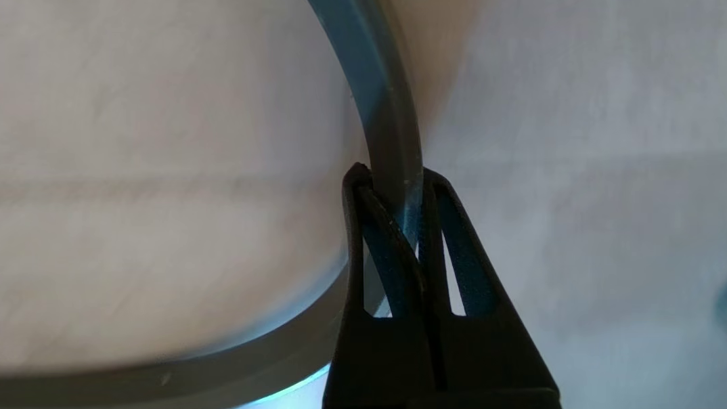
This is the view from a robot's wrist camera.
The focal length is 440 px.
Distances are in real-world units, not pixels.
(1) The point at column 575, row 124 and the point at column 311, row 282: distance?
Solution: 100 millimetres.
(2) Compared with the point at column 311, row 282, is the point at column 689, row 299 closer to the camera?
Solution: No.
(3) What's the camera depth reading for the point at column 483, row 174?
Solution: 127 millimetres.
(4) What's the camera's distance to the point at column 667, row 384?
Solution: 296 millimetres.
